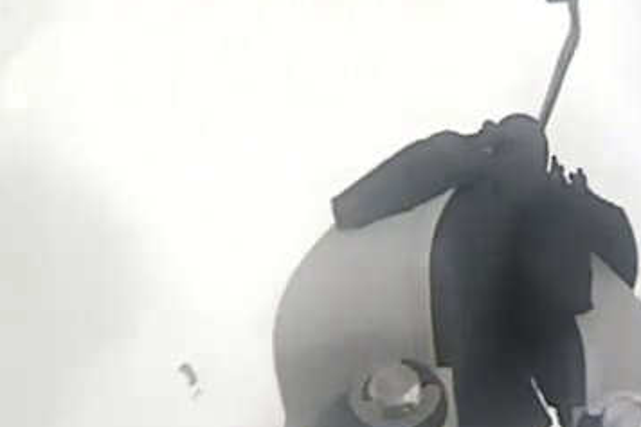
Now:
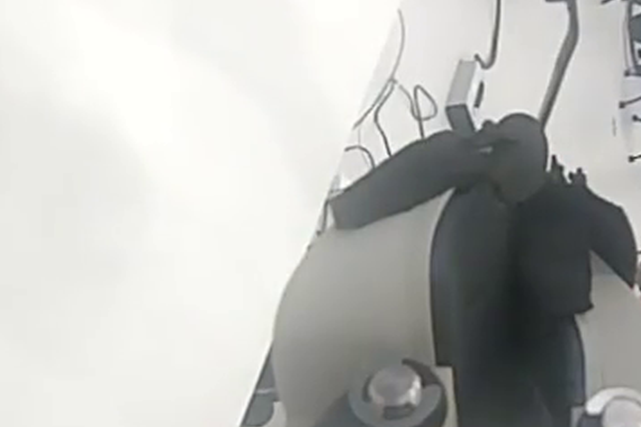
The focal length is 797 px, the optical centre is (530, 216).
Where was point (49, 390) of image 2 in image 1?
out of view
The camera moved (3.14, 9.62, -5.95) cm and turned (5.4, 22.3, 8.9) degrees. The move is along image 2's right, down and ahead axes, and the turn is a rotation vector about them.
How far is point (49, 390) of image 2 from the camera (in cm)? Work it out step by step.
Same point in image 1: out of view, so can't triangulate
Estimated depth ≈ 31.3 cm
